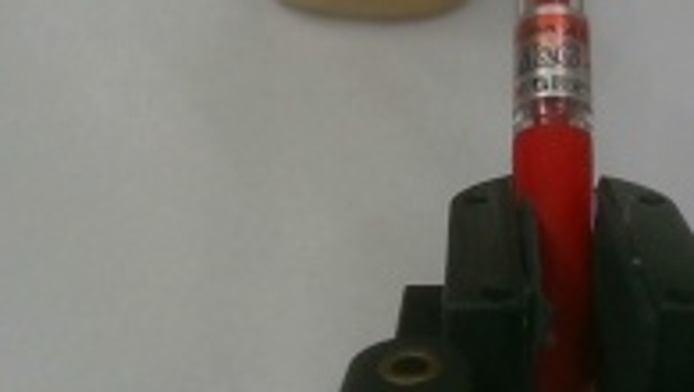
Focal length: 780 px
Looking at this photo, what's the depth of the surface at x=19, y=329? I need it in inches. Along the camera's viewing axis, the surface at x=19, y=329 is 9.0in out.
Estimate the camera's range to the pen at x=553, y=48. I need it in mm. Measured from the camera, the pen at x=553, y=48 is 103mm away.
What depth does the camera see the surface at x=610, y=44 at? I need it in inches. The range from the camera to the surface at x=610, y=44 is 10.4in.
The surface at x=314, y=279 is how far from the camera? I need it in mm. The surface at x=314, y=279 appears at a camera distance of 228mm.
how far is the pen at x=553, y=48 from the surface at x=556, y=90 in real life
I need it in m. The straight-line distance between the surface at x=556, y=90 and the pen at x=553, y=48 is 0.007m.
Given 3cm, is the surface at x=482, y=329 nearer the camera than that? No.
